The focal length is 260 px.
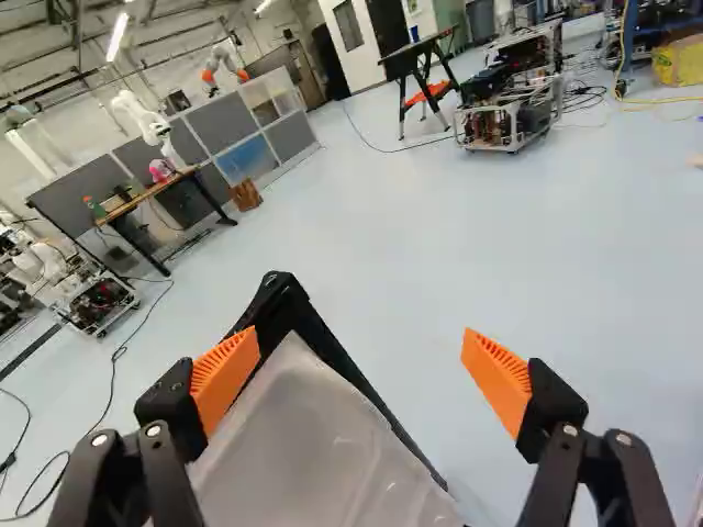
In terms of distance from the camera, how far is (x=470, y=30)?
20.371ft

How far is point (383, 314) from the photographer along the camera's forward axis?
126.0 cm

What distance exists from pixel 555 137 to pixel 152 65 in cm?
756.9

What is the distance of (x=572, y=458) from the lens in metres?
0.093

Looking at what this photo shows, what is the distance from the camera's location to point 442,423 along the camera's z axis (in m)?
0.828

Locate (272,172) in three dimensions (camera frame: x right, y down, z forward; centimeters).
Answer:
(-133.5, -152.3, 391.6)

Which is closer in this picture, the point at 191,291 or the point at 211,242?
the point at 191,291

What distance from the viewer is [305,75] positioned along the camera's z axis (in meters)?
7.387

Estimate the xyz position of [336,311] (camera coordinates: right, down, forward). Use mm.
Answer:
(-136, 195, 1401)

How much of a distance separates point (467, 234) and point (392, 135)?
2.474m

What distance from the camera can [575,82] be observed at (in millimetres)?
2482

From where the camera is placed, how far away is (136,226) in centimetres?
290.7

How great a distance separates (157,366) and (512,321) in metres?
2.011

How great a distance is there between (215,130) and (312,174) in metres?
1.305

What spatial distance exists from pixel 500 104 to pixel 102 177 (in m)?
3.646

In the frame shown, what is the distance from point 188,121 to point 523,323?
394.9 centimetres

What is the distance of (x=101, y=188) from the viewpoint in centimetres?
259.5

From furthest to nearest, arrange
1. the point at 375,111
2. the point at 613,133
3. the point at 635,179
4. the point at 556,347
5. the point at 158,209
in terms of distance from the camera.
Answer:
the point at 375,111 → the point at 158,209 → the point at 613,133 → the point at 635,179 → the point at 556,347

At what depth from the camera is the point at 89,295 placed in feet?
7.174

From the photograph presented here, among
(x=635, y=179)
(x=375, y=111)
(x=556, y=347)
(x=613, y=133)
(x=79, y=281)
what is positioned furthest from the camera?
(x=375, y=111)

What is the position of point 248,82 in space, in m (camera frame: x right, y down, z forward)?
(-1.511, -2.559, 3.456)

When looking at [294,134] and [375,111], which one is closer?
[294,134]
